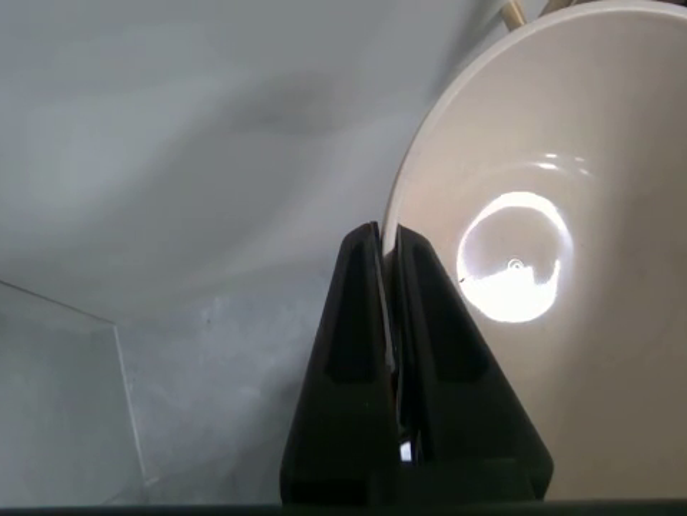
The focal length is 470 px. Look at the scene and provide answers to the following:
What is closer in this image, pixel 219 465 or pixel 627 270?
pixel 627 270

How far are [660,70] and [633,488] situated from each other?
13.0 centimetres

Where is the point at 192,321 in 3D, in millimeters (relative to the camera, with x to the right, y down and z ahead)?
(-227, 96, 707)

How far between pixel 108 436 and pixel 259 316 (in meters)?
0.254

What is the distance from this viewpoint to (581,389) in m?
0.174

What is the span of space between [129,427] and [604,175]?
0.678m

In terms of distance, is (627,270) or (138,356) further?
(138,356)

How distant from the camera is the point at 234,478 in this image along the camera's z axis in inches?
25.90

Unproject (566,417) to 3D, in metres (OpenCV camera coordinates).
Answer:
(0.082, 0.059, 0.169)

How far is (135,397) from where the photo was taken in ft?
2.198

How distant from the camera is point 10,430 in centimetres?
40.3

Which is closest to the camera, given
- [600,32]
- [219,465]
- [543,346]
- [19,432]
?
[600,32]

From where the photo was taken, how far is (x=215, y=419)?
674 millimetres

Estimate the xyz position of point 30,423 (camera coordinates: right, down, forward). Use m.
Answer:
(-0.293, 0.155, 0.436)

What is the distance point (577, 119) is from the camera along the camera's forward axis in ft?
0.520

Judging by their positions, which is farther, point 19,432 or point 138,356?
point 138,356

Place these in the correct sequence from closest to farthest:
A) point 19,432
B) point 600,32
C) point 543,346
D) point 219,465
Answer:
point 600,32 < point 543,346 < point 19,432 < point 219,465

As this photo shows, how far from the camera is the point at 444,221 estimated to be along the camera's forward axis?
6.58 inches

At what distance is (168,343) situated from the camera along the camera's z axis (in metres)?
0.694

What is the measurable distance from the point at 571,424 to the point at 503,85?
121 mm

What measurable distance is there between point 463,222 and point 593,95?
0.059 meters

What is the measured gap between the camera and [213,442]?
666mm
